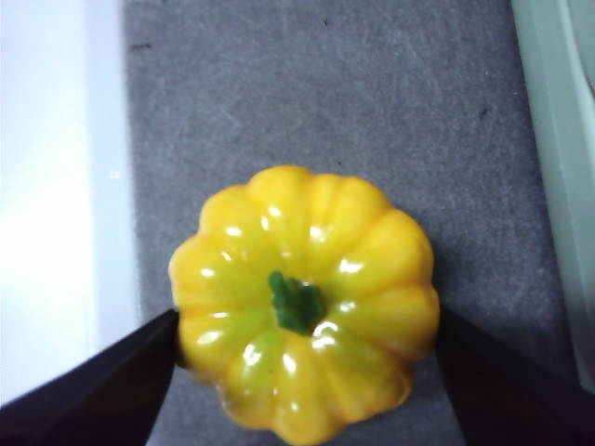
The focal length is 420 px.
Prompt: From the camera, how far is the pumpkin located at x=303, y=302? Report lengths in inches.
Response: 4.0 in

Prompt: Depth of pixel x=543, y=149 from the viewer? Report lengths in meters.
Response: 0.131 m

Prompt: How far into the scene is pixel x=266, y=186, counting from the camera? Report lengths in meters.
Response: 0.112 m

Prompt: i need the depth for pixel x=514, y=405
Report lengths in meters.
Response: 0.081 m

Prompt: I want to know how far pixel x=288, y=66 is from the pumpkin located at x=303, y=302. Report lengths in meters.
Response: 0.108 m

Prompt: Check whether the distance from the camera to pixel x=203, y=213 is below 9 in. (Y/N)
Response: Y

